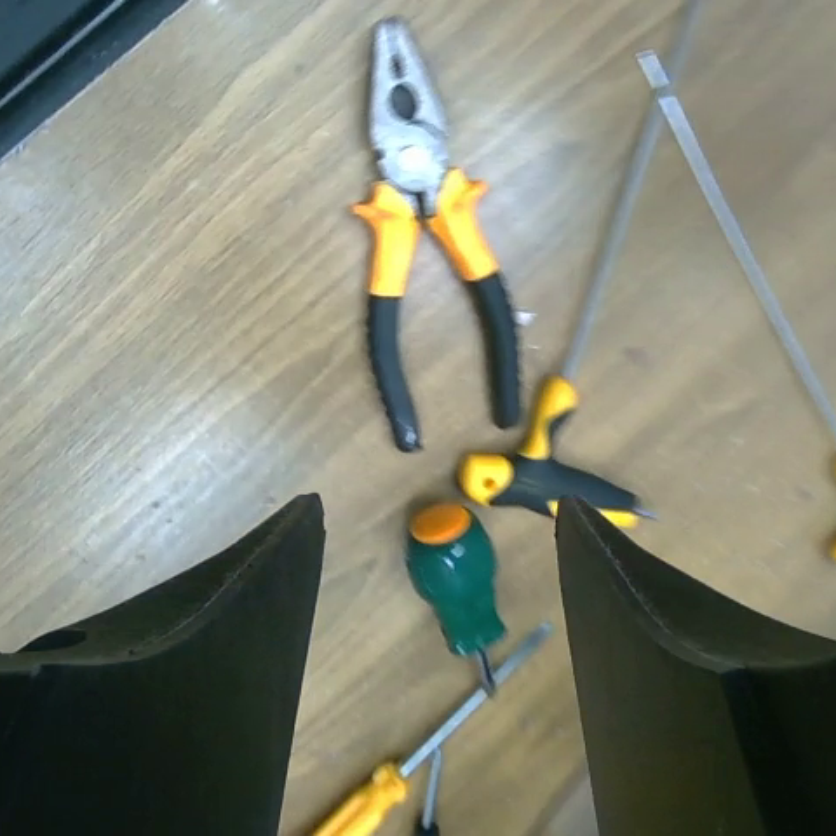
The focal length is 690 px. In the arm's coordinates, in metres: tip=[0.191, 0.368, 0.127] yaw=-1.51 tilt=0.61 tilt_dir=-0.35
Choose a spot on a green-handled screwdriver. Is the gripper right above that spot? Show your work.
Green-handled screwdriver: pixel (451, 558)
Where the gripper would land: (367, 385)
Error right in the image ~ 0.023 m
Error up in the image ~ -0.059 m
Image right, in the arm's axes = (cos(yaw), sin(yaw)) = (cos(-1.51), sin(-1.51)) = (0.061, -0.998)
Image up, in the arm's axes = (-sin(yaw), cos(yaw)) = (0.998, 0.061)
Move = error right * image right + error up * image up = 0.023 * (0.061, -0.998) + (-0.059) * (0.998, 0.061) = (-0.057, -0.027) m
Goal = tip + move = (0.191, 0.368) + (-0.057, -0.027) = (0.134, 0.341) m
Distance to move = sqrt((-0.057)**2 + (-0.027)**2) = 0.063 m
Lined up (within 0.02 m)? 0.063 >= 0.02, so no
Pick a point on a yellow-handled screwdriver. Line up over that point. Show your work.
Yellow-handled screwdriver: pixel (363, 810)
Where the gripper would land: (367, 385)
Error right in the image ~ -0.015 m
Error up in the image ~ -0.183 m
Image right, in the arm's axes = (cos(yaw), sin(yaw)) = (cos(-1.51), sin(-1.51)) = (0.061, -0.998)
Image up, in the arm's axes = (-sin(yaw), cos(yaw)) = (0.998, 0.061)
Move = error right * image right + error up * image up = -0.015 * (0.061, -0.998) + (-0.183) * (0.998, 0.061) = (-0.184, 0.004) m
Goal = tip + move = (0.191, 0.368) + (-0.184, 0.004) = (0.007, 0.372) m
Distance to move = sqrt((-0.184)**2 + 0.004**2) = 0.184 m
Lined up to begin with (within 0.02 m)? 0.184 >= 0.02, so no
